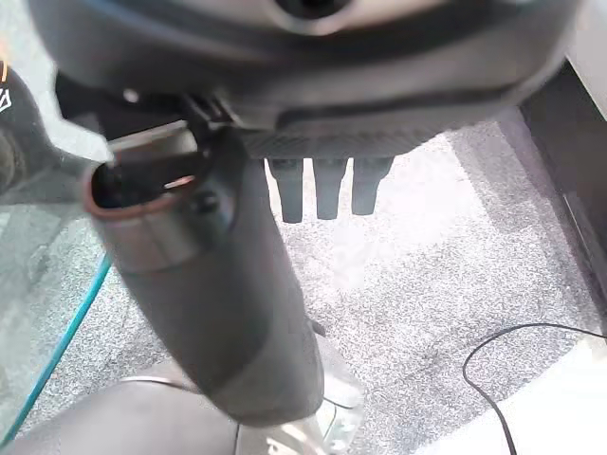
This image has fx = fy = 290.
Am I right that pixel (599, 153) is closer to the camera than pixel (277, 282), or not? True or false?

False.

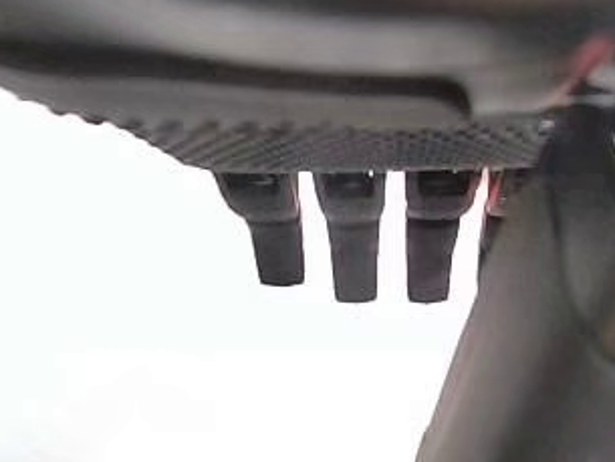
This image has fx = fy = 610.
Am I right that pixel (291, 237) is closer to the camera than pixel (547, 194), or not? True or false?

False.

